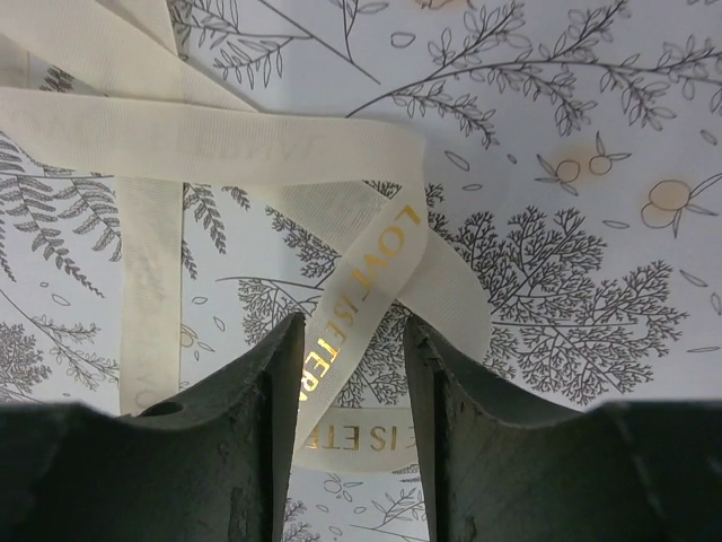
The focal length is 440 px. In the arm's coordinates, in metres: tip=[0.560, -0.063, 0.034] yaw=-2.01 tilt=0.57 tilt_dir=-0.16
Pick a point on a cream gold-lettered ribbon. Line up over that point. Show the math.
Cream gold-lettered ribbon: at (169, 127)
Spot straight below the gripper: (358, 310)
Error right in the image ~ -0.064 m
Error up in the image ~ 0.064 m
Image right, in the arm's axes = (cos(yaw), sin(yaw)) = (cos(-2.01), sin(-2.01)) = (-0.425, -0.905)
Image up, in the arm's axes = (-sin(yaw), cos(yaw)) = (0.905, -0.425)
Move = error right * image right + error up * image up = -0.064 * (-0.425, -0.905) + 0.064 * (0.905, -0.425) = (0.085, 0.031) m
Goal = tip + move = (0.560, -0.063) + (0.085, 0.031) = (0.645, -0.032) m
Length of the move = sqrt(0.085**2 + 0.031**2) = 0.090 m
Lined up before moving (within 0.02 m)? 0.090 >= 0.02, so no
